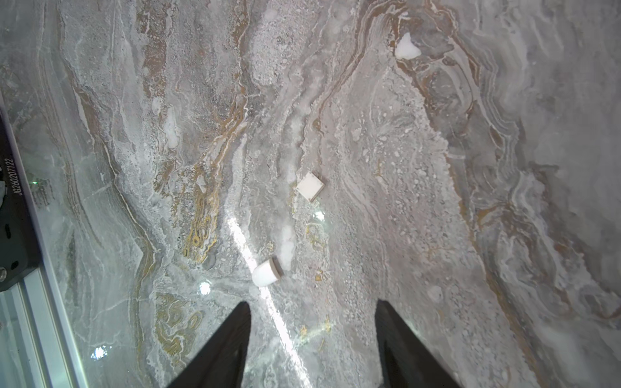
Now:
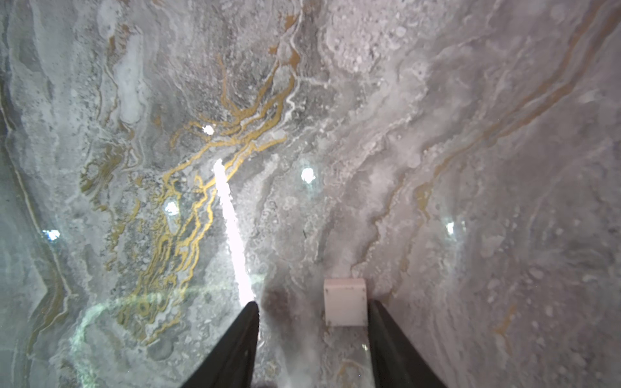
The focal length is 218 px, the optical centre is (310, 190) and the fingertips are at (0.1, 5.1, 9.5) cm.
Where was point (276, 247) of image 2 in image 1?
[256, 178]
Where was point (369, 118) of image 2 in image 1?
[282, 100]
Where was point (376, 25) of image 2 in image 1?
[273, 62]
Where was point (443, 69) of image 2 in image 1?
[307, 68]
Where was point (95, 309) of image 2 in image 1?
[170, 253]
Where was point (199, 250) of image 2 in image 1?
[219, 196]
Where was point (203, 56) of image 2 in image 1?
[202, 104]
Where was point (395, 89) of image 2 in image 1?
[290, 84]
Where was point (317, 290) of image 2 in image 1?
[282, 192]
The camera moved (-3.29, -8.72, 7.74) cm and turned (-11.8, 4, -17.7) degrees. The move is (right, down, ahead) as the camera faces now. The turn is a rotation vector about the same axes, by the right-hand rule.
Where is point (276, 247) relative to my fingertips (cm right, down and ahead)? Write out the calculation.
Same point in image 1: (256, 178)
Lens distortion: small
Without the rotation = (256, 178) rotated by (11.8, -4, 17.7) degrees = (251, 112)
Shift in y = 112 - 247 = -135 px
Pixels from centre = 112 - 190 = -78 px
Depth = (focal length * move down - pixels from centre * move ahead) / shift = (218 * (-8.72) - (-78) * 7.74) / (-135) = (-1900.96 - (-603.72)) / (-135) = -1297.24 / (-135) = 9.6 cm
Right of the camera = (x - centre x) * depth / focal length = (276 - 310) * 9.6 / 218 = -1.5 cm
Down from the camera = (y - centre y) * depth / focal length = (247 - 190) * 9.6 / 218 = 2.5 cm
From the fingertips = (right, down, depth) - fingertips = (-1.5, 2.5, 9.6) - (0.1, 5.1, 9.5) = (-1.6, -2.6, 0.1) cm
Between the fingers? no
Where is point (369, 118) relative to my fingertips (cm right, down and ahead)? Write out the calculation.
Same point in image 1: (282, 100)
Lens distortion: small, but non-square pixels can throw off triangulation
Depth by eye ≈ 9.2 cm
Right of the camera ≈ 2.5 cm
Down from the camera ≈ -2.8 cm
From the fingertips = (right, down, depth) - fingertips = (2.5, -2.8, 9.2) - (0.1, 5.1, 9.5) = (2.4, -7.9, -0.3) cm
Between the fingers? no
